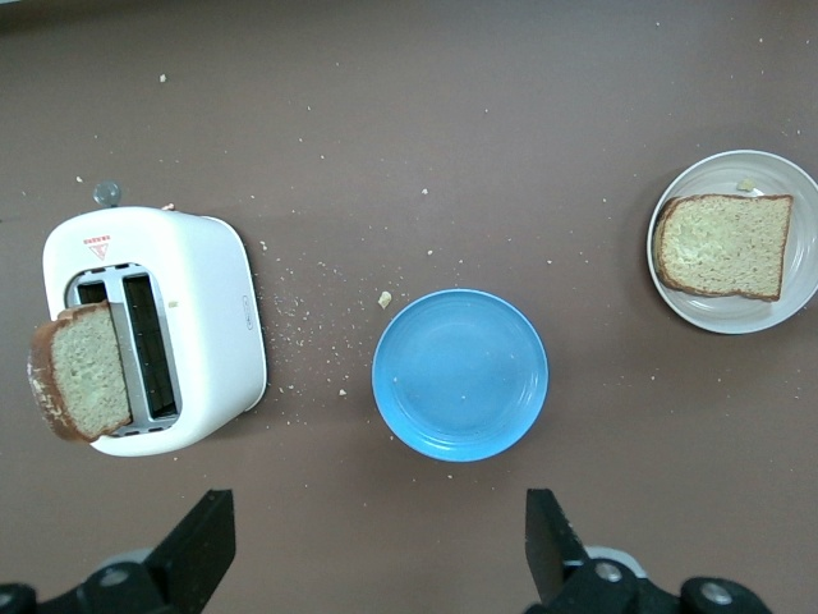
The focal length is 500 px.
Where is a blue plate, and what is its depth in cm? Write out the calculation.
Position in the image: (462, 363)
Opposite edges: (372, 375), (547, 375)
Size in pixels = 547 - 372 = 175 px
True size: about 19.8 cm
Distance from the camera = focal length * true size / size in pixels = 500 * 19.8 / 175 = 56.6 cm
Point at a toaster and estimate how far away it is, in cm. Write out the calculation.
Position in the image: (171, 269)
Opposite edges: (128, 206), (188, 444)
Size in pixels = sqrt((188 - 128)^2 + (444 - 206)^2) = 245 px
True size: about 21.4 cm
Distance from the camera = focal length * true size / size in pixels = 500 * 21.4 / 245 = 43.7 cm
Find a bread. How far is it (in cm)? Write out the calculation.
Position in the image: (720, 243)
Opposite edges: (655, 239), (784, 248)
Size in pixels = sqrt((784 - 655)^2 + (248 - 239)^2) = 129 px
True size: about 14.1 cm
Distance from the camera = focal length * true size / size in pixels = 500 * 14.1 / 129 = 54.7 cm
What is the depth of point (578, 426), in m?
0.582
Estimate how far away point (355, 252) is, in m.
0.576
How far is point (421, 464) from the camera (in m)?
0.594
